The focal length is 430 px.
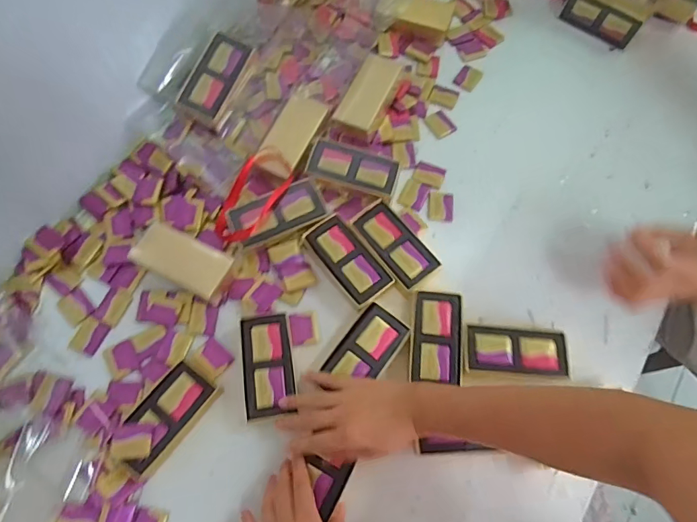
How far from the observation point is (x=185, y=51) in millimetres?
567

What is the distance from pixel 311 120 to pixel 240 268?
22.2 centimetres

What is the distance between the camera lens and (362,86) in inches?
24.18

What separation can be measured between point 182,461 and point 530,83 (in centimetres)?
69.0

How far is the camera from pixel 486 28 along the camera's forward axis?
677 millimetres

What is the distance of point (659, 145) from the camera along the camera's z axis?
601 millimetres

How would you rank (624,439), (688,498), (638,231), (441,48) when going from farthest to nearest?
(441,48), (638,231), (624,439), (688,498)

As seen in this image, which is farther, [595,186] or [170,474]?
[595,186]

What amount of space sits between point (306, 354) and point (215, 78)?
365mm

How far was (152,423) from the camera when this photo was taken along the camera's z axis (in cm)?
45.0

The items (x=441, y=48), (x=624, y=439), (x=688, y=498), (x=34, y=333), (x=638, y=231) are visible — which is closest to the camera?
(x=688, y=498)

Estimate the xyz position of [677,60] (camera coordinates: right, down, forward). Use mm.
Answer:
(508, -311, 659)

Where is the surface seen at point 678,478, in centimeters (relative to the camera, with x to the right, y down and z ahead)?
(19.0, 12.5, 24.5)

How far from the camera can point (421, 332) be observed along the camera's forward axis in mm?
483

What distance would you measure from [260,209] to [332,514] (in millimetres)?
345

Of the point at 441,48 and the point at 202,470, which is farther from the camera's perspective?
the point at 441,48

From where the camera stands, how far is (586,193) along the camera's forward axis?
0.585m

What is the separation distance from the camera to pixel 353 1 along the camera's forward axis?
67.0 cm

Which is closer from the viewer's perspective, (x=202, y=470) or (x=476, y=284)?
(x=202, y=470)

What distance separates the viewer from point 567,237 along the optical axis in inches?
22.13

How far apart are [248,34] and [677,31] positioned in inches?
26.43

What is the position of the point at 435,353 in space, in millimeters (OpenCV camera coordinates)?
(97, 103, 474)

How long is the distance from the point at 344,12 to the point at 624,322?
59.1 cm
